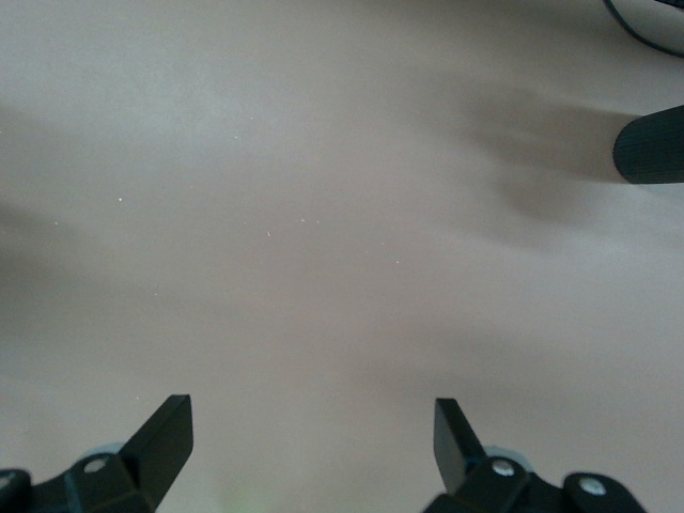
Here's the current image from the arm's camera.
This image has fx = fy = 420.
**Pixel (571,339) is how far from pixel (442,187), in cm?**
30.7 centimetres

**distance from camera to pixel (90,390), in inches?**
25.3 inches

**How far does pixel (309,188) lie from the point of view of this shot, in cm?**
59.7 centimetres

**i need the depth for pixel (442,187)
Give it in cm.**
59.6 centimetres

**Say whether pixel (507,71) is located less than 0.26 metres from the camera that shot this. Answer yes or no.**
no

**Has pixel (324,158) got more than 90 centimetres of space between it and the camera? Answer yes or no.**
no

